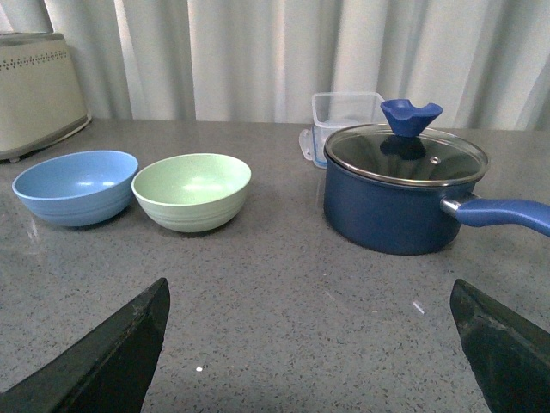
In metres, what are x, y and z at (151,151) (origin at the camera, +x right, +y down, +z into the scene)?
(-0.226, -0.109, 0.623)

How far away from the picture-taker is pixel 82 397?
0.062m

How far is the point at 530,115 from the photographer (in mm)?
720

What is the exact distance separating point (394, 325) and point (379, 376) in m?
0.051

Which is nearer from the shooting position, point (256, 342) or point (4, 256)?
point (256, 342)

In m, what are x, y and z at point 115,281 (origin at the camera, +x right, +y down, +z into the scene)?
(-0.152, 0.068, 0.324)

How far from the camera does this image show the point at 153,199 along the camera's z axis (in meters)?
0.404

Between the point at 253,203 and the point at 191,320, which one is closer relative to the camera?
the point at 191,320

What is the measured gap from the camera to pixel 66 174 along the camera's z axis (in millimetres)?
447

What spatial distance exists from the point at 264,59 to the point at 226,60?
0.080 meters

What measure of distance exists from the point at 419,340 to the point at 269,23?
64.1 cm

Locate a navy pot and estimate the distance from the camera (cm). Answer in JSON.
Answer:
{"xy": [404, 194], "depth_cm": 31.6}

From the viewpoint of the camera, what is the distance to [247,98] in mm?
777

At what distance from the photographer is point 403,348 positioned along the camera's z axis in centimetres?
26.3

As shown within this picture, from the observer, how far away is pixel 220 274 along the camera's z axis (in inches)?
13.19

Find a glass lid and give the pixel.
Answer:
(406, 154)

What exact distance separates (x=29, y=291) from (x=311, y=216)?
0.993ft

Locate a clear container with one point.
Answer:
(344, 116)

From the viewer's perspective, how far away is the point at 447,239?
1.176 feet

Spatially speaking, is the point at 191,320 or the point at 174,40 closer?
the point at 191,320
